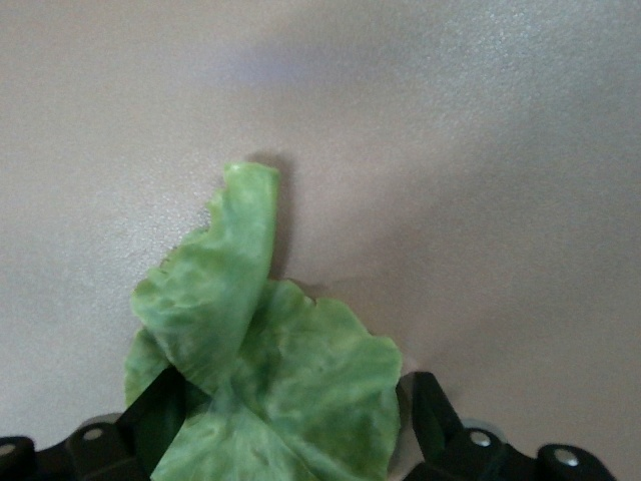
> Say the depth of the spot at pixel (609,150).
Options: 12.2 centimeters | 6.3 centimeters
12.2 centimeters
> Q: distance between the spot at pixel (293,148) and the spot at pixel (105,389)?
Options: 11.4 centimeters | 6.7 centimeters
11.4 centimeters
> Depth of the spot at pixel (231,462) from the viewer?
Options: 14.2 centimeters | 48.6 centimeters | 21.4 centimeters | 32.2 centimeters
14.2 centimeters
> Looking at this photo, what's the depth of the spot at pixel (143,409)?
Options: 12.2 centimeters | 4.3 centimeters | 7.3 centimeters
12.2 centimeters
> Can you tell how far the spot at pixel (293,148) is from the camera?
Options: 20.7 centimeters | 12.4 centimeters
12.4 centimeters
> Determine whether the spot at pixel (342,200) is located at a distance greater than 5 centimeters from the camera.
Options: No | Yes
Yes
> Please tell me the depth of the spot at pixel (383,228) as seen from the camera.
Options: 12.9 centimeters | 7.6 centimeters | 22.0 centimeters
12.9 centimeters
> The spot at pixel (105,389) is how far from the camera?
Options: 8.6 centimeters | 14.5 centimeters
14.5 centimeters
